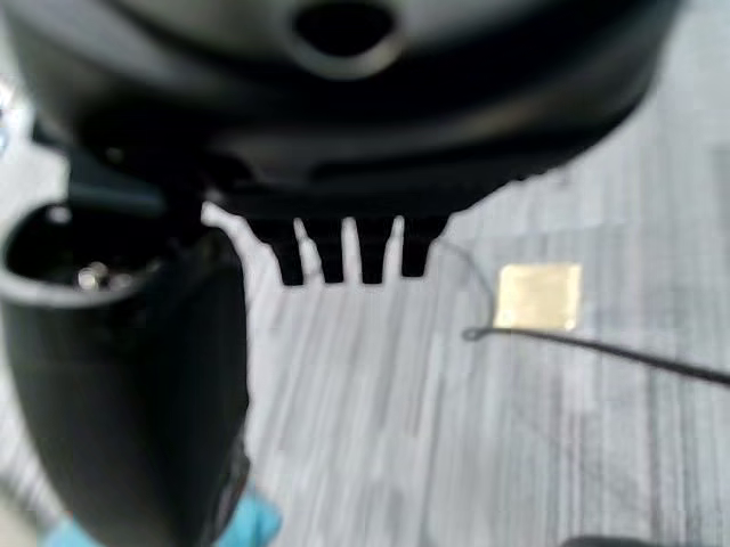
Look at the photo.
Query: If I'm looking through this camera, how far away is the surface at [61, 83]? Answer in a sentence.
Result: The distance between the lens and the surface at [61, 83] is 1.9in.
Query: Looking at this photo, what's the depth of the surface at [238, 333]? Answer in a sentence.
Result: Relative to the camera, the surface at [238, 333] sits at a depth of 4.4in.
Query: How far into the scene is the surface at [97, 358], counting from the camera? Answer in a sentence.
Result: The surface at [97, 358] sits 2.8in from the camera.
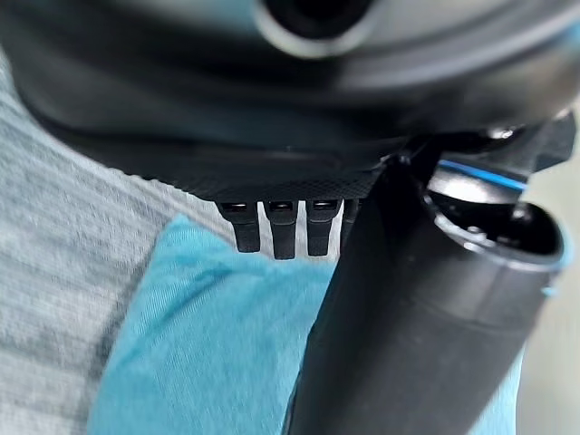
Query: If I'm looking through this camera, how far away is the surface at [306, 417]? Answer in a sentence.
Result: The distance between the lens and the surface at [306, 417] is 3.7in.
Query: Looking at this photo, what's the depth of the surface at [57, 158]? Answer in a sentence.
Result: Relative to the camera, the surface at [57, 158] sits at a depth of 10.1in.
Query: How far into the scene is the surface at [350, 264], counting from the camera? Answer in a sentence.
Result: The surface at [350, 264] sits 3.1in from the camera.
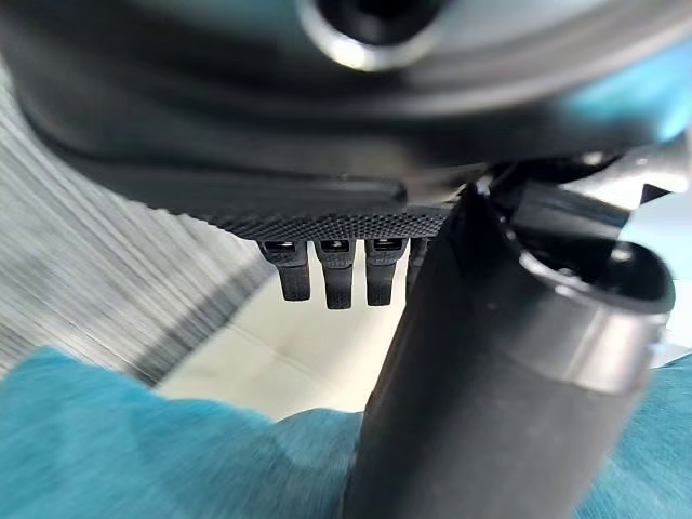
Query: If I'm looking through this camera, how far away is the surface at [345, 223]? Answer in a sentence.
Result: The distance between the lens and the surface at [345, 223] is 3.8in.
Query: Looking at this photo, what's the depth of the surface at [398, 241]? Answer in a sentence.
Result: Relative to the camera, the surface at [398, 241] sits at a depth of 5.3in.
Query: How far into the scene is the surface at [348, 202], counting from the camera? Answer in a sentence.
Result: The surface at [348, 202] sits 2.7in from the camera.
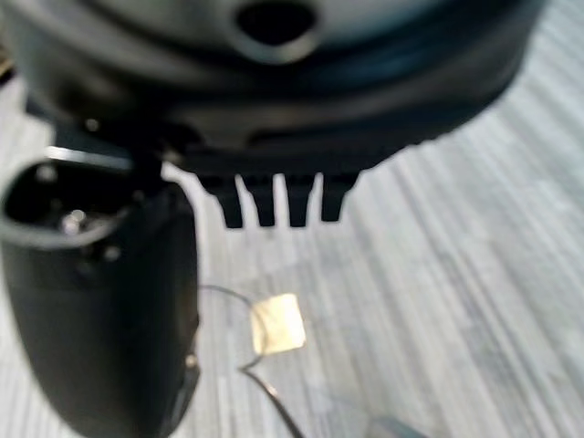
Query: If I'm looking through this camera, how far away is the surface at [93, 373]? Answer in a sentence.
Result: The distance between the lens and the surface at [93, 373] is 3.4in.
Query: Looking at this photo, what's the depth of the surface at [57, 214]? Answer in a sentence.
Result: Relative to the camera, the surface at [57, 214] sits at a depth of 2.9in.
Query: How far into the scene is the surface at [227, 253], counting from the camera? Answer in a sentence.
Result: The surface at [227, 253] sits 32.2in from the camera.
